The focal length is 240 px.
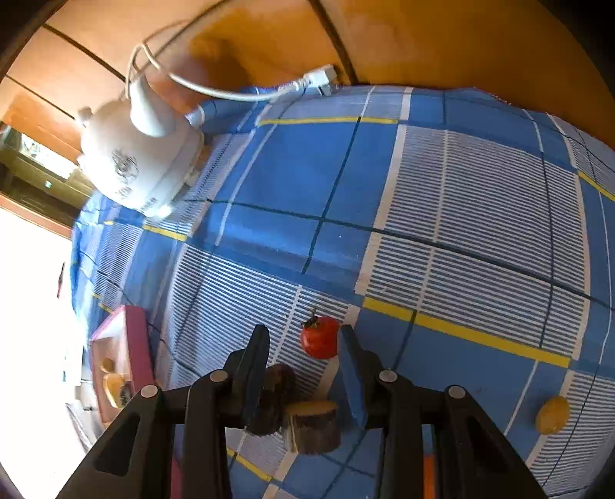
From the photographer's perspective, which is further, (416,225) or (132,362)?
(132,362)

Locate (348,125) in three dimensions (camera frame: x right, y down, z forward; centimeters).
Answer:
(4.2, -13.0, 18.4)

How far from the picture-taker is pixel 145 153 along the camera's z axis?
197 millimetres

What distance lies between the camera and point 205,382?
7.2 centimetres

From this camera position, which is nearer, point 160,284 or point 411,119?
point 411,119

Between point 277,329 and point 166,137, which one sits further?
point 166,137

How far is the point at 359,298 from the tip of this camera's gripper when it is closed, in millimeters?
41

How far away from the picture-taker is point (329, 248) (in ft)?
0.526

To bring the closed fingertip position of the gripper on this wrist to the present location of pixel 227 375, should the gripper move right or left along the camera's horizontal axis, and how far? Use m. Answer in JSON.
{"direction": "left", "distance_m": 0.029}

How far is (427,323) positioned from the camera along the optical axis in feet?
0.402

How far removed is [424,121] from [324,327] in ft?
0.604

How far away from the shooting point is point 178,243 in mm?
233

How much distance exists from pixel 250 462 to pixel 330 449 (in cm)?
8.5

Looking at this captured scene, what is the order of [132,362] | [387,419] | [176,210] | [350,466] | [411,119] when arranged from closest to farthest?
[387,419]
[350,466]
[411,119]
[132,362]
[176,210]

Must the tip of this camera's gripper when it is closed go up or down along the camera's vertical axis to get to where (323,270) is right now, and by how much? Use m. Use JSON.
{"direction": "up", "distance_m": 0.035}

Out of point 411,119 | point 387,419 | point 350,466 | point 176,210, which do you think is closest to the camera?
point 387,419

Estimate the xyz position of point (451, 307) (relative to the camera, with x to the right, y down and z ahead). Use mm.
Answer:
(88, 23, 118)

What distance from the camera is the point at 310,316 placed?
0.505 feet

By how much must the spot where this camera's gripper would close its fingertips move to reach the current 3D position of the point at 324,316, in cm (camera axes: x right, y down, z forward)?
(1.2, -0.7, 1.0)

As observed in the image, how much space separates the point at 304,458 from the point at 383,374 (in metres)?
0.108

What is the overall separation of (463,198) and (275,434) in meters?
0.210

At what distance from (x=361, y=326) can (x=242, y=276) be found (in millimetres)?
99

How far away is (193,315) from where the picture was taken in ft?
0.636

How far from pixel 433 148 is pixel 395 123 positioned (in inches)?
1.71

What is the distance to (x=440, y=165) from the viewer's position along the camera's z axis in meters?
0.140

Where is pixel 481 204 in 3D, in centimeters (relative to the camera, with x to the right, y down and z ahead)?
(12.1, -4.3, 12.1)

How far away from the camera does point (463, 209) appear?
5.01 inches
